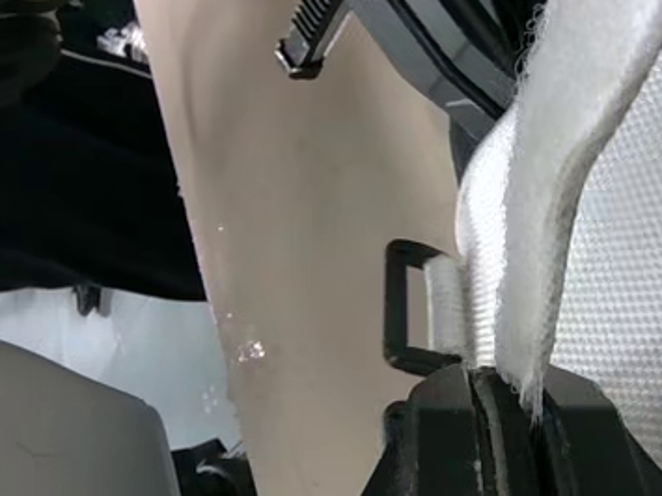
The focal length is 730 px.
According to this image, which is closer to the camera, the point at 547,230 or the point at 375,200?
the point at 547,230

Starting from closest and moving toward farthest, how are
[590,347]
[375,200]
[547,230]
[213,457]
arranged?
[547,230]
[590,347]
[375,200]
[213,457]

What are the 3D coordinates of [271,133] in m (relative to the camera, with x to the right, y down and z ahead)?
(-0.023, -0.046, 0.307)

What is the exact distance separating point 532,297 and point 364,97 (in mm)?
188

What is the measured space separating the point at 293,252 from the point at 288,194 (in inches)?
0.93

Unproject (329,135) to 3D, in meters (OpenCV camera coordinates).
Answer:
(0.000, -0.041, 0.274)

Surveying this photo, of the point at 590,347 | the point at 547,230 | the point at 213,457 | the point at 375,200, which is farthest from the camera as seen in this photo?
the point at 213,457

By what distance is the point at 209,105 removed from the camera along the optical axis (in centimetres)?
35.2

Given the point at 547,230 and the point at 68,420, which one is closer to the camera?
the point at 547,230

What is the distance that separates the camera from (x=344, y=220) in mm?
261

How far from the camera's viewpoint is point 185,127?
371 mm

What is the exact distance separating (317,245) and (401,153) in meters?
0.05

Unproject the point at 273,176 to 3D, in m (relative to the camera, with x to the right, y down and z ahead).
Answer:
(-0.022, -0.028, 0.302)

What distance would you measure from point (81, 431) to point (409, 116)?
186 millimetres

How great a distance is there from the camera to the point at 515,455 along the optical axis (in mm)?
67

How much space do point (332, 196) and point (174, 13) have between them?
0.584 feet

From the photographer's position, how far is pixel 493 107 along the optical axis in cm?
14.9

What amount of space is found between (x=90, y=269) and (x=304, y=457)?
0.67 m

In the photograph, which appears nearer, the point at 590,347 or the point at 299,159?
the point at 590,347

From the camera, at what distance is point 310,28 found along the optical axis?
0.681ft

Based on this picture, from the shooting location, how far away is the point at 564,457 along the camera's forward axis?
64mm

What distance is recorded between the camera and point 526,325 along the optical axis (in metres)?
0.08

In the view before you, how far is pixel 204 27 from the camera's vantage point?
1.197 ft
